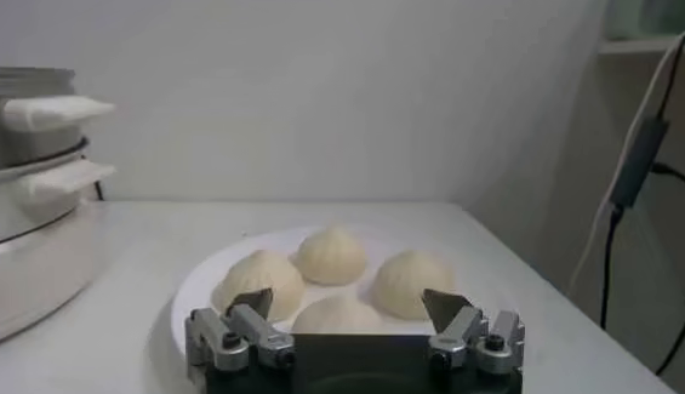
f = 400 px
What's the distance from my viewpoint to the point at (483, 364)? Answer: The camera is 0.146 m from the point at (483, 364).
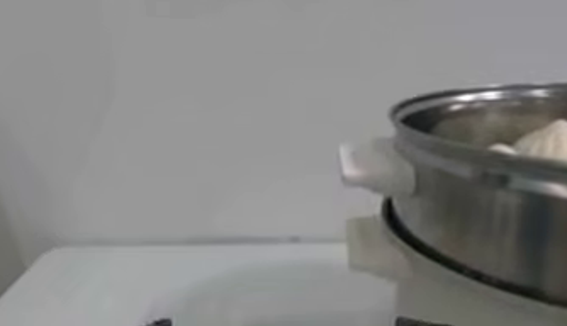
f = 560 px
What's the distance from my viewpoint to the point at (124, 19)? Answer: The camera is 0.661 m from the point at (124, 19).
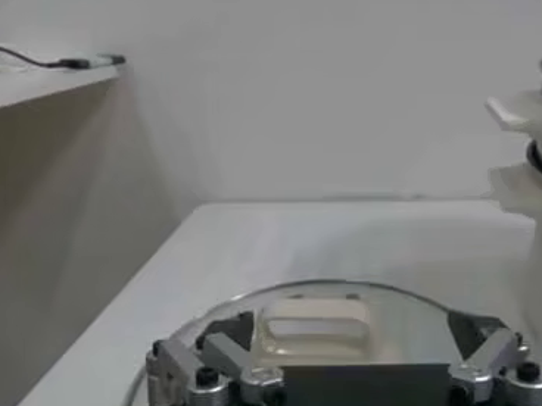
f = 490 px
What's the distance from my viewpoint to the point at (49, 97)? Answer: The camera is 0.751 m from the point at (49, 97).
